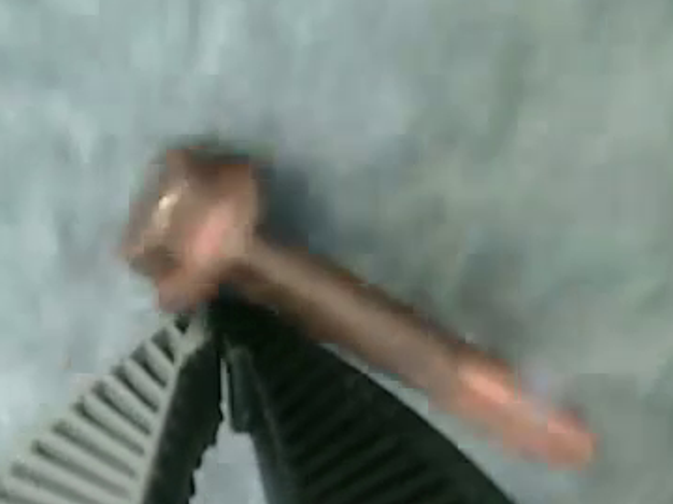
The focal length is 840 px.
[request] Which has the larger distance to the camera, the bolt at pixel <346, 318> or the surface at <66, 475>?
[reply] bolt at pixel <346, 318>
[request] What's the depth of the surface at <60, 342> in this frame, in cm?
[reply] 12.3
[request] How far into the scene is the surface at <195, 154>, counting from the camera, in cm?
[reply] 11.3
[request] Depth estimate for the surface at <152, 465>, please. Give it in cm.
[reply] 9.3
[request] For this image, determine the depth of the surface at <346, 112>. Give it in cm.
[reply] 11.1
